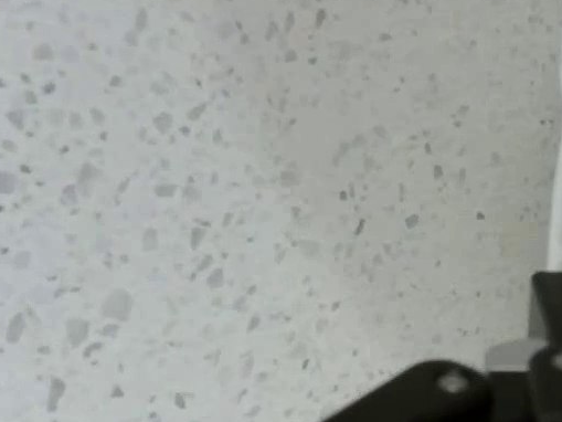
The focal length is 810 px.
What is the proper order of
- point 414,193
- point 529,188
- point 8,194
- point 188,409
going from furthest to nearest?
1. point 529,188
2. point 414,193
3. point 188,409
4. point 8,194

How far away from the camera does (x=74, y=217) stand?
0.535ft

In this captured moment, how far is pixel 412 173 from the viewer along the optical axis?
0.212m

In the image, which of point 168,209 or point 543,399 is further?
point 168,209

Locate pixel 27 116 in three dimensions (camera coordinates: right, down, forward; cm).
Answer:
(-4.5, -1.7, 15.7)

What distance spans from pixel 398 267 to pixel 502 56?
0.071 meters

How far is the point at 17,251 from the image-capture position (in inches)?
6.20

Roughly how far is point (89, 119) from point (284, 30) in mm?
49

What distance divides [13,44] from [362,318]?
102 mm

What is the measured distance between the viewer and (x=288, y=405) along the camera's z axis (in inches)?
7.69

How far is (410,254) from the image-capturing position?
21.4 cm

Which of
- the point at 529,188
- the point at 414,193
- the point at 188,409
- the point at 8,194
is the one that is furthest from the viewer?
the point at 529,188

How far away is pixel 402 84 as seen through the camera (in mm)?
208

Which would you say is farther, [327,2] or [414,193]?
[414,193]

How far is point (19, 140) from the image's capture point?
0.513 ft

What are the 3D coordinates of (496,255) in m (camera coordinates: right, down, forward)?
(0.064, 0.013, 0.235)

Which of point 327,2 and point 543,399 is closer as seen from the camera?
point 543,399

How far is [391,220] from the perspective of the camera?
0.688ft

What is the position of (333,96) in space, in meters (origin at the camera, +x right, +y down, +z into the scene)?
(0.013, -0.027, 0.196)

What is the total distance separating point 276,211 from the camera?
18.9cm

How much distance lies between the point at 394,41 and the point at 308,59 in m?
0.028

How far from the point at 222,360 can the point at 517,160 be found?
11.0cm
